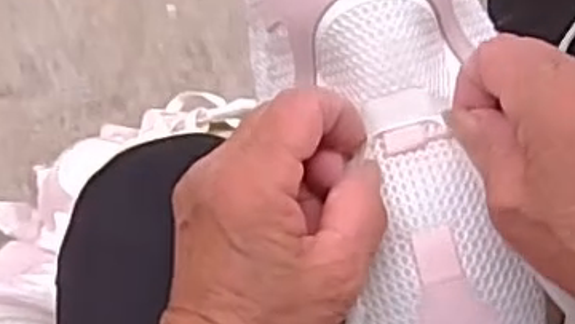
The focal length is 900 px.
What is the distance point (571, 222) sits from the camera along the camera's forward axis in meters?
0.288

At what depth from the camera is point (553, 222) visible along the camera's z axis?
0.291 metres

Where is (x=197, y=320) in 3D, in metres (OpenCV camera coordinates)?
(-0.029, 0.052, 0.305)

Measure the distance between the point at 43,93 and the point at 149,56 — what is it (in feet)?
0.318

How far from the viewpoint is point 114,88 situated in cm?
82.3

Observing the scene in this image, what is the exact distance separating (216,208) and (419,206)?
82mm

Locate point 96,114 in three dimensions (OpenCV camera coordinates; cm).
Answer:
(-16.4, -4.1, 82.7)

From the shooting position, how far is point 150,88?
0.817m

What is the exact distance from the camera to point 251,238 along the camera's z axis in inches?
11.81

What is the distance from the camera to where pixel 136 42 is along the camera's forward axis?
825mm

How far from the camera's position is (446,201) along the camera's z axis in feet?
1.118

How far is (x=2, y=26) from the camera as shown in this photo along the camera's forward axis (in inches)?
33.35

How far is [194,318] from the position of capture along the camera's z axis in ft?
1.003

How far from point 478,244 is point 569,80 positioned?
7.6 cm

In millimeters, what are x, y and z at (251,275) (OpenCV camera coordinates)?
(-11, 37, 300)
